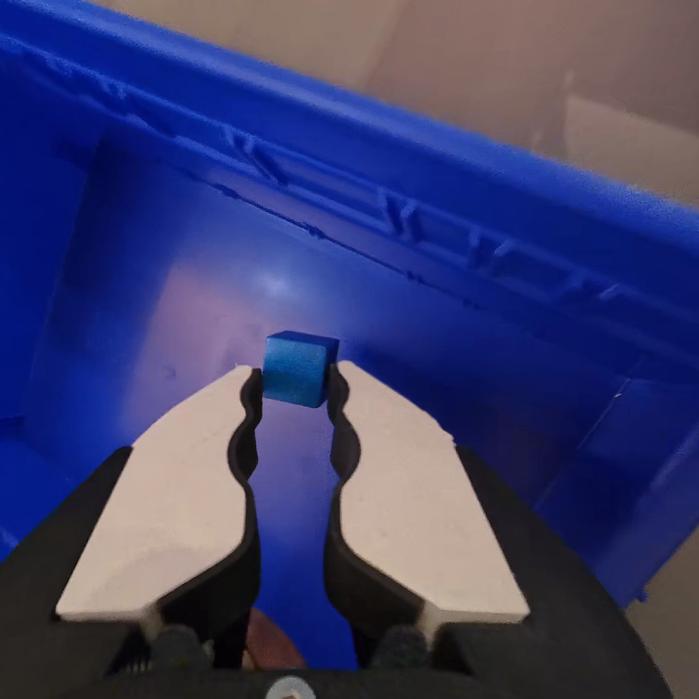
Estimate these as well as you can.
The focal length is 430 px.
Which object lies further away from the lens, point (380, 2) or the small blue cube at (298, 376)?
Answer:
Point (380, 2) is the more distant one.
